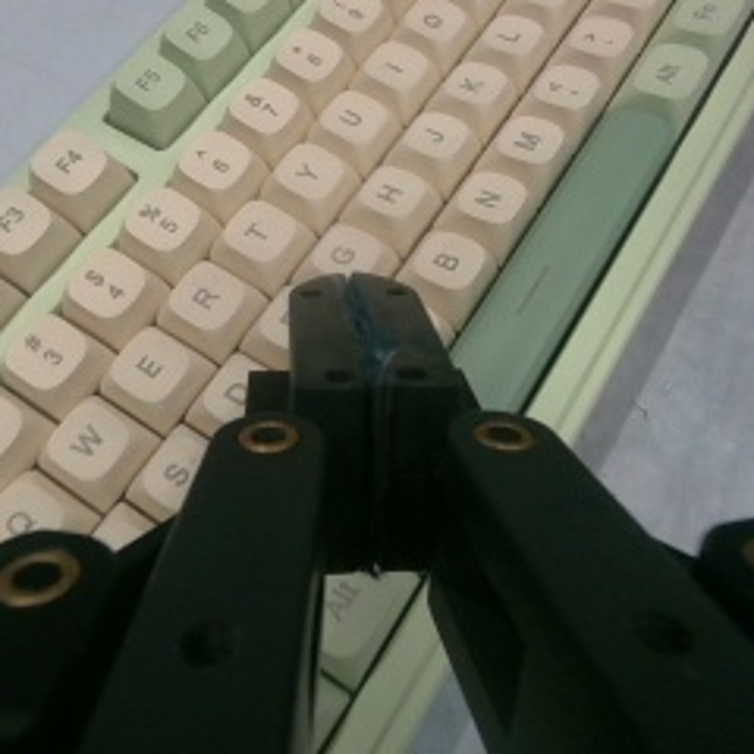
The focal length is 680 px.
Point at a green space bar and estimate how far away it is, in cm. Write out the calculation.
Position in the image: (526, 315)
Endpoints: (526, 233), (599, 276)
Span in pixels = √((599 − 526)² + (276 − 233)²) = 85 px
True span ≈ 1.7 cm
Depth = focal length × true span / span in pixels = 680 × 1.7 / 85 = 13.6 cm
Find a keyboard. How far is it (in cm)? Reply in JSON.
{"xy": [469, 149], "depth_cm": 15.6}
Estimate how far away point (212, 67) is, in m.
0.167
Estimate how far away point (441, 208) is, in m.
0.154
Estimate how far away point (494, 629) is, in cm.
7.5
